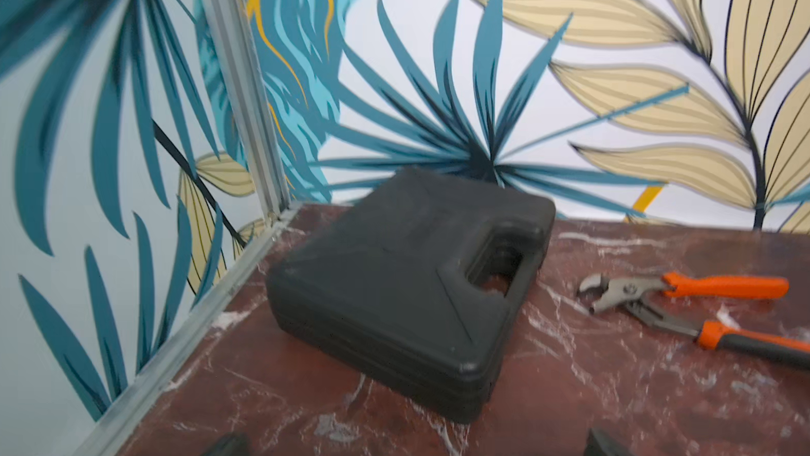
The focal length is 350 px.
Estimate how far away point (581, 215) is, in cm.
48.5
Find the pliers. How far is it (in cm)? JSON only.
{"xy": [767, 346], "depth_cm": 26.9}
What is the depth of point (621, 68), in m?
0.386
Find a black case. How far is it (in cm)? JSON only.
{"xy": [376, 292], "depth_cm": 25.2}
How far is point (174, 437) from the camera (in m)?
0.239
